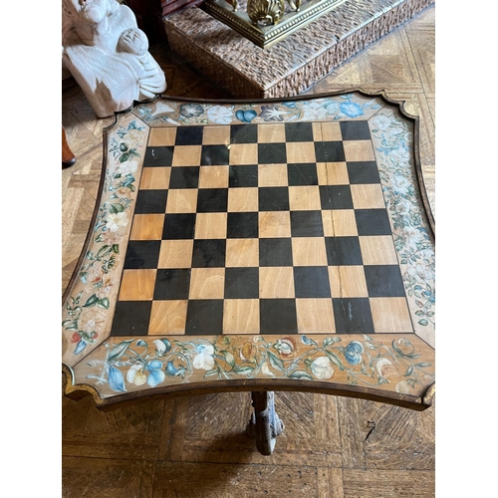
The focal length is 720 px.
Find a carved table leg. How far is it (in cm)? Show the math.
Pixel: (265, 421)
Endpoints: (262, 391), (268, 454)
Apparent size = √((268 − 262)² + (454 − 391)²) = 63 px
True size ≈ 11.5 cm
Distance = focal length × true size ÷ apparent size = 720 × 11.5 ÷ 63 = 131.4 cm
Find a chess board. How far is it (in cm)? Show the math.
Pixel: (256, 253)
Endpoints: (68, 286), (432, 232)
Apparent size = √((432 − 68)² + (286 − 232)²) = 368 px
True size ≈ 60.9 cm
Distance = focal length × true size ÷ apparent size = 720 × 60.9 ÷ 368 = 119.2 cm
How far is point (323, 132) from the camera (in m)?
1.37
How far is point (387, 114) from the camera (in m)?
1.40
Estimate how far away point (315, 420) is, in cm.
140.7
